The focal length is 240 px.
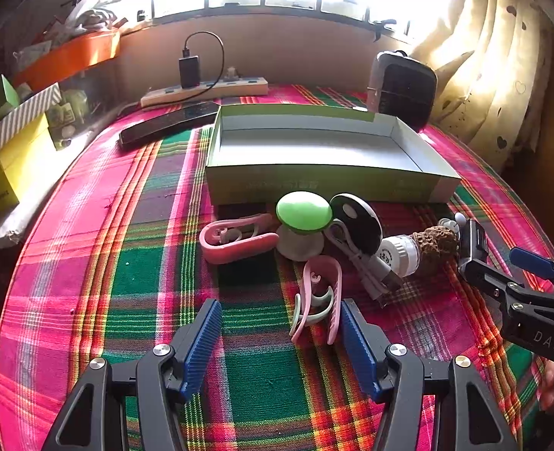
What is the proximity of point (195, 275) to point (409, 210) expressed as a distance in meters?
0.188

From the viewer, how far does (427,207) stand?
199 millimetres

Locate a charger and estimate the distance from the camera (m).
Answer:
(190, 71), 0.368 m

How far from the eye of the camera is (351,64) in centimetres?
50.5

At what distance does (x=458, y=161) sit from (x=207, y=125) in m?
0.404

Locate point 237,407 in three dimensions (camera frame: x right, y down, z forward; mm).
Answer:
(-19, 87, 87)

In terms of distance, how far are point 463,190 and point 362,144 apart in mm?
152

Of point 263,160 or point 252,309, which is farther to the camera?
point 263,160

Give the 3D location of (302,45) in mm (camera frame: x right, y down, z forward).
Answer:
(63, -459, 468)

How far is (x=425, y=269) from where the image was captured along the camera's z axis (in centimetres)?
13.1

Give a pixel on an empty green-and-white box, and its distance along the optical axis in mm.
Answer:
[317,152], 246 mm

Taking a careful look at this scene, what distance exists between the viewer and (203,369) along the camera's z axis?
7.8 centimetres

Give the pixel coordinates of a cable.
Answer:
(370, 274)

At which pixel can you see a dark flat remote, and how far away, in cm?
[168, 123], 27.8 cm

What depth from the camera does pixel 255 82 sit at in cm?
40.3

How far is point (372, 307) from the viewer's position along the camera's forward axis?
0.417 feet

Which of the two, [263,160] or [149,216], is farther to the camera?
[263,160]

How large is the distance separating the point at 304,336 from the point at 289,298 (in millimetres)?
24

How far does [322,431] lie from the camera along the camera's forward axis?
0.257ft

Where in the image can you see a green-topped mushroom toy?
(304, 223)

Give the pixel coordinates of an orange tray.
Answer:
(69, 55)

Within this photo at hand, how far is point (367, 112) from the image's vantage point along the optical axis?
274 mm

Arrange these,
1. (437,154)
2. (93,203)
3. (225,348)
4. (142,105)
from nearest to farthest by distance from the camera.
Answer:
(225,348) < (93,203) < (437,154) < (142,105)
